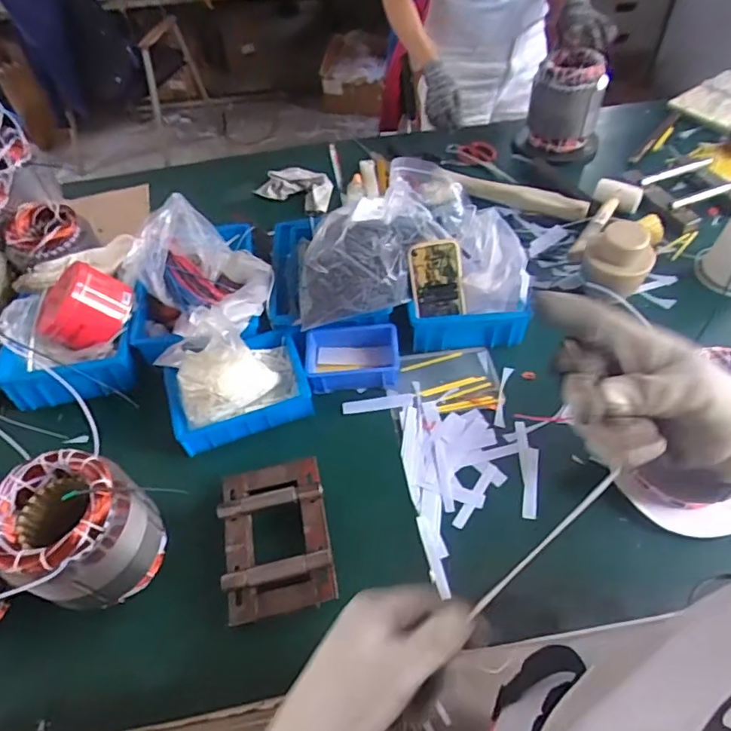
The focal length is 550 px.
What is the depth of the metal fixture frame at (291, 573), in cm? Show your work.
Opposite edges: (261, 468), (283, 614)
Actual size ≈ 19.4 cm
Apparent size = √((283 - 261)² + (614 - 468)²) = 148 px
Depth = focal length · actual size / apparent size = 550 · 19.4 / 148 = 72.1 cm
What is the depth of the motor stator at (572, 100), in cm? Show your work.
Opposite edges: (582, 47), (549, 153)
Actual size ≈ 25.7 cm
Apparent size = √((582 - 549)² + (153 - 47)²) = 111 px
Depth = focal length · actual size / apparent size = 550 · 25.7 / 111 = 127.3 cm
